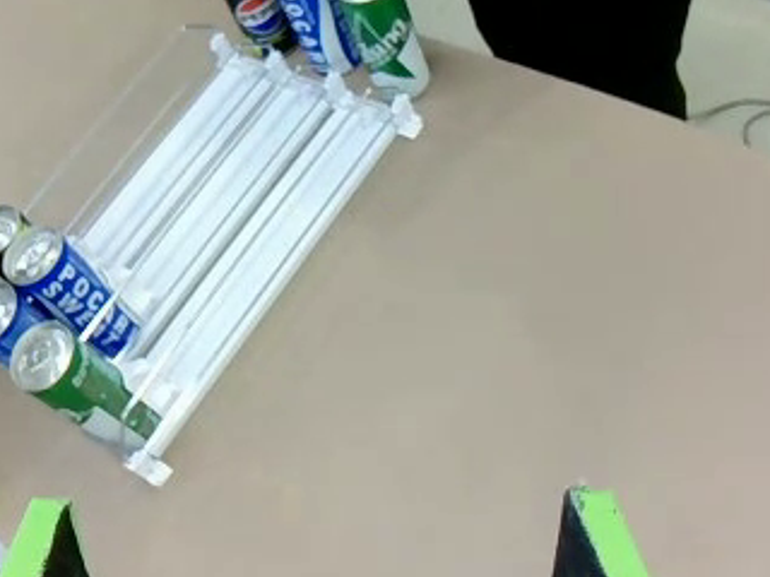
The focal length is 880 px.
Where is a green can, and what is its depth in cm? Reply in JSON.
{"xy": [54, 366], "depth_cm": 56.1}
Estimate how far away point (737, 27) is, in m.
1.805
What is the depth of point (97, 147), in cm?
87.1
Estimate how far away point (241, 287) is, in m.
0.716
